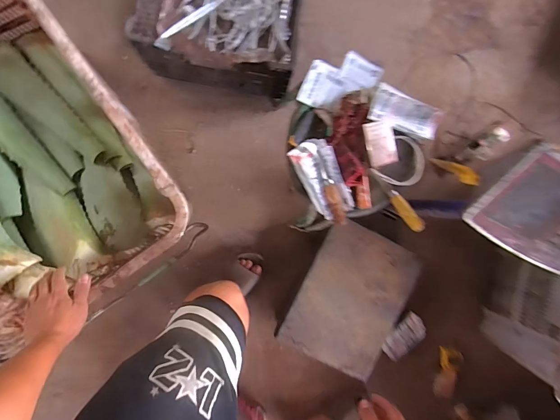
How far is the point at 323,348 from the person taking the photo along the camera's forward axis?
3.216ft

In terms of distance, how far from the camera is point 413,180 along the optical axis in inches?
28.13

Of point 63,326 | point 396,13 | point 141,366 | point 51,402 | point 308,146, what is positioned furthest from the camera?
point 396,13

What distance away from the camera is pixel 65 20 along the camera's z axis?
38.07 inches

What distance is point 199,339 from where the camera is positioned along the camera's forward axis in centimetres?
51.3

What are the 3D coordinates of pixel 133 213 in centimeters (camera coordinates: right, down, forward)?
(-34.0, 0.9, 78.3)

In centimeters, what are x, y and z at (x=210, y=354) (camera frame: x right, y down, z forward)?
(-10.4, 21.7, 50.6)

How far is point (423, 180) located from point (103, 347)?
3.772ft

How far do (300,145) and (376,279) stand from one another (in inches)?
19.33

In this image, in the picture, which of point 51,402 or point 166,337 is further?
point 51,402

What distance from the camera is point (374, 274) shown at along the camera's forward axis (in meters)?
0.974

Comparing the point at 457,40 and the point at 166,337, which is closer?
the point at 166,337

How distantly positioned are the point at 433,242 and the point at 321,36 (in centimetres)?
87.3

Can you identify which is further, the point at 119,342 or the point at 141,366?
the point at 119,342

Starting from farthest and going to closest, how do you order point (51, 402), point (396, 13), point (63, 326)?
point (396, 13)
point (51, 402)
point (63, 326)

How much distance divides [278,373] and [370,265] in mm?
471

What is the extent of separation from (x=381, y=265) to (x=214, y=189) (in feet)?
1.814

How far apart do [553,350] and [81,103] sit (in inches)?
51.45

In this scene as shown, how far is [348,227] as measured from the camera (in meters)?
0.943

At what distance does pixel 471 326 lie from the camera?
3.906 feet

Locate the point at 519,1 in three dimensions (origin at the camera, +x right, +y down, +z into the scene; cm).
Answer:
(77.7, -67.7, 109.6)

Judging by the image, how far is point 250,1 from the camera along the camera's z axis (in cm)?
97.8

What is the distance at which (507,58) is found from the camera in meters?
1.105
